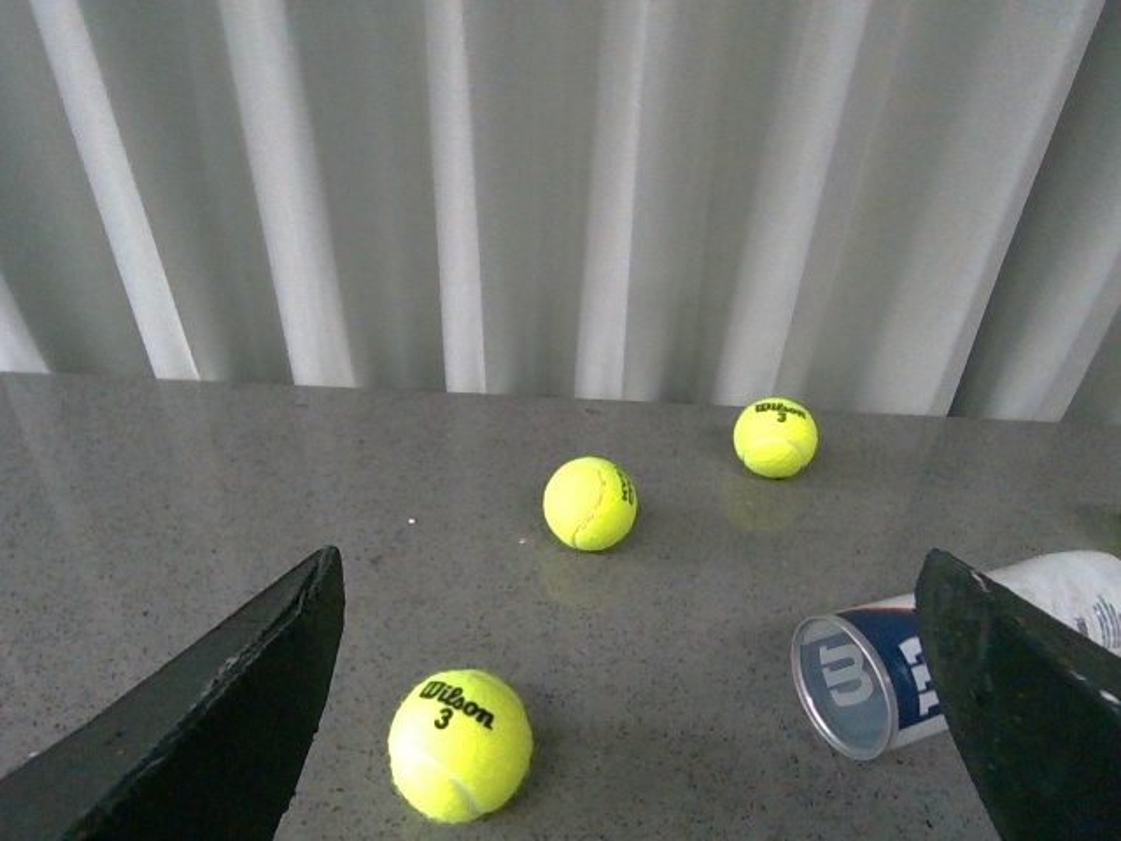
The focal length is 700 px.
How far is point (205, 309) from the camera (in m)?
0.683
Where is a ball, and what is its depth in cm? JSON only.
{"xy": [461, 736], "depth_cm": 31.4}
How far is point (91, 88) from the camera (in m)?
0.552
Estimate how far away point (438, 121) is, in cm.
57.4
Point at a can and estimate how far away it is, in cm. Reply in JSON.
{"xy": [853, 687], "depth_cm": 41.0}
